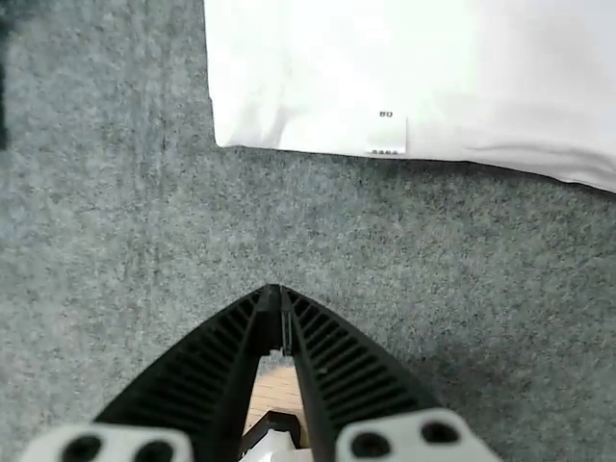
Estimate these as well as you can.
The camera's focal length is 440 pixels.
Planning a pinch grasp on the small white tag: how wide is it, in m? Number only.
0.014
Report the depth value at the small white tag. (in m) Number only.
0.162
